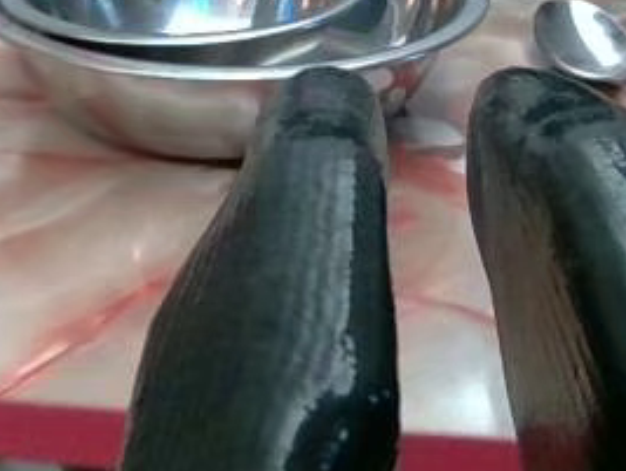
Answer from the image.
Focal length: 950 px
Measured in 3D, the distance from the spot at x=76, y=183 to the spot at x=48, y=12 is 2.6 inches.
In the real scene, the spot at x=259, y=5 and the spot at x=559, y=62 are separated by 4.6 inches, point to point.
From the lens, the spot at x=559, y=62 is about 14.1 inches away.
